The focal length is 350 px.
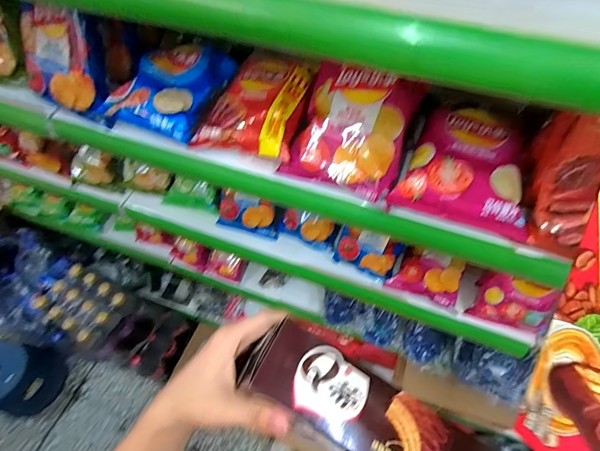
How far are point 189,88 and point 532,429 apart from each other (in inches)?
21.95

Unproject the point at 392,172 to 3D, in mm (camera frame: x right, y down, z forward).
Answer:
(121, -68, 455)

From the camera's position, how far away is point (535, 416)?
0.232 m

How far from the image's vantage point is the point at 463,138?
1.488 ft

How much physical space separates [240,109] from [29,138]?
2.031 ft

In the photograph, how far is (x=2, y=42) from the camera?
60.3 centimetres

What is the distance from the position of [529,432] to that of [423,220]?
275 mm

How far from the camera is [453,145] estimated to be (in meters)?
0.446

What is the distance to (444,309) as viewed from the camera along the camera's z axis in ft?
2.022

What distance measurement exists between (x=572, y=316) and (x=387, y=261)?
44.4 centimetres

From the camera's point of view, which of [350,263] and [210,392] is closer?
[210,392]

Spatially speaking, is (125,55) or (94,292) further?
(94,292)

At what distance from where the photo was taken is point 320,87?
0.479 metres

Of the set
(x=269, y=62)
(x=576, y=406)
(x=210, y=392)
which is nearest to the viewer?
(x=576, y=406)

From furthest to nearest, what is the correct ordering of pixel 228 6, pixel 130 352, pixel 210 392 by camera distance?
pixel 130 352 > pixel 228 6 > pixel 210 392

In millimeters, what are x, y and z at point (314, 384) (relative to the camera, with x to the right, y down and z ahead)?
(11, 116, 251)

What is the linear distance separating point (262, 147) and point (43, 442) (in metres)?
1.453

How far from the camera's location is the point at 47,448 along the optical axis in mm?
1261

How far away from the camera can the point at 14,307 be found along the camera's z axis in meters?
1.208

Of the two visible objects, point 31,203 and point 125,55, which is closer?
point 125,55

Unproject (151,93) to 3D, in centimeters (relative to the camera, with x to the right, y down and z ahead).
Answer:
(-21.0, -18.8, 51.5)

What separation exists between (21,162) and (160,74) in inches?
22.26

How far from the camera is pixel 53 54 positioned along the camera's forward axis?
531 mm
